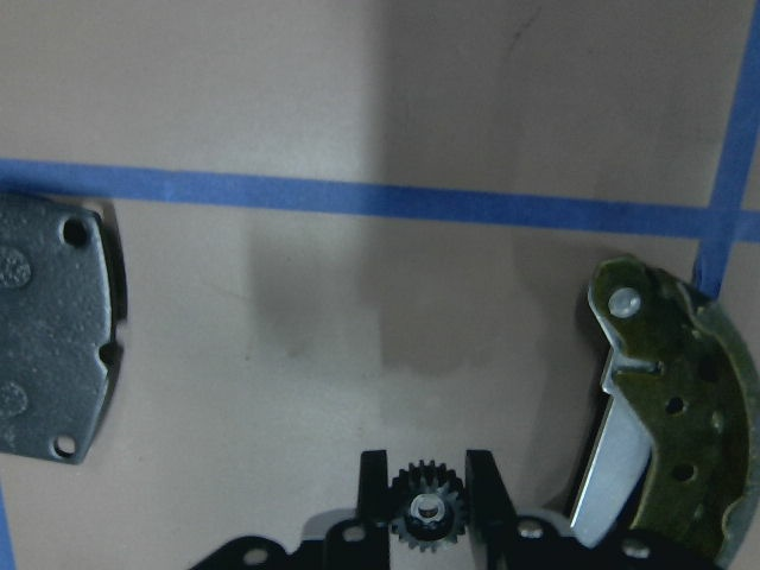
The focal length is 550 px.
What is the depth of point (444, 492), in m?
0.144
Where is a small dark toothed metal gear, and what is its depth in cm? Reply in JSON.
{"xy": [429, 492], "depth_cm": 14.3}
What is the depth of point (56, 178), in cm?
16.6
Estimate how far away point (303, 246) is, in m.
0.173
